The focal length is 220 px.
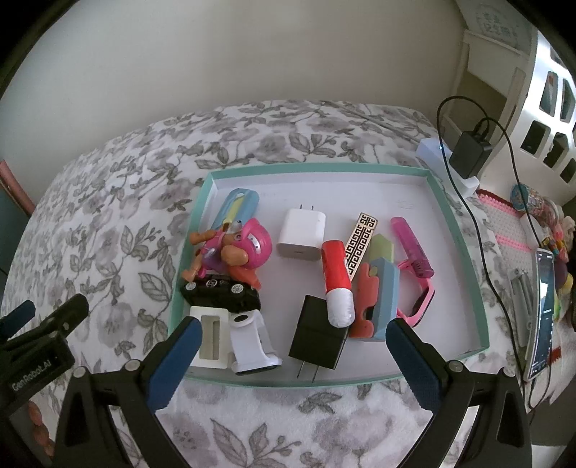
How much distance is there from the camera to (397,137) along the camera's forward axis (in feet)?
1.057

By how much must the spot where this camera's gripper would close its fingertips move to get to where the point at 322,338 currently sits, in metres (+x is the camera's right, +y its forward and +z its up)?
(0.021, 0.024, -0.026)

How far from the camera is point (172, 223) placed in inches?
9.98

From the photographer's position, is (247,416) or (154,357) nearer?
(154,357)

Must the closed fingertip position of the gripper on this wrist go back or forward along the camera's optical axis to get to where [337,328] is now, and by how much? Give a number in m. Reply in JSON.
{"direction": "forward", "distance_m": 0.026}

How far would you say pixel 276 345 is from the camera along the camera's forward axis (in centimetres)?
17.9

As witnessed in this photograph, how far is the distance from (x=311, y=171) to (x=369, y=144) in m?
0.135

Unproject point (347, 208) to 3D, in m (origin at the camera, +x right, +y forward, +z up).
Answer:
(0.063, 0.244, 0.051)

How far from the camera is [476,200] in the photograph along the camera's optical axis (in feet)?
0.826

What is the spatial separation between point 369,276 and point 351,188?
12.7 centimetres

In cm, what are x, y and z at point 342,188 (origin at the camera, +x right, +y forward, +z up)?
(6.2, 25.8, 8.0)

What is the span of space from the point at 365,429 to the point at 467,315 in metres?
0.152

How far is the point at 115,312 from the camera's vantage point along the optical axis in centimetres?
19.7

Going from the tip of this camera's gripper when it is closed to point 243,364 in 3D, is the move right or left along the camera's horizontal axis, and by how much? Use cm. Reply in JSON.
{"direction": "left", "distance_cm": 3.3}

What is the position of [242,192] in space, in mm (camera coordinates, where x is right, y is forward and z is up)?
(-56, 240, 69)

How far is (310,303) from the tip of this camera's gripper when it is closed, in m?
0.038

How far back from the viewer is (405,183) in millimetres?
258

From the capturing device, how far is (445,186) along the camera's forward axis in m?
0.264

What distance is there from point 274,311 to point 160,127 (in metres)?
0.516

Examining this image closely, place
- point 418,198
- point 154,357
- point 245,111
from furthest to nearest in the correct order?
point 245,111, point 418,198, point 154,357

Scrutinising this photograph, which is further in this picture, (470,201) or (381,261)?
(470,201)

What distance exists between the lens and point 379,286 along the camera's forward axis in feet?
0.538

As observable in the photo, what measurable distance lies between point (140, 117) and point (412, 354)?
2.418 feet

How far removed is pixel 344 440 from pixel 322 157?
1.115ft

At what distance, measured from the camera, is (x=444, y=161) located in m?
0.230

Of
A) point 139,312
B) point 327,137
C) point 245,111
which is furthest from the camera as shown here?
point 245,111

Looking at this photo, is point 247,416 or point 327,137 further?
point 327,137
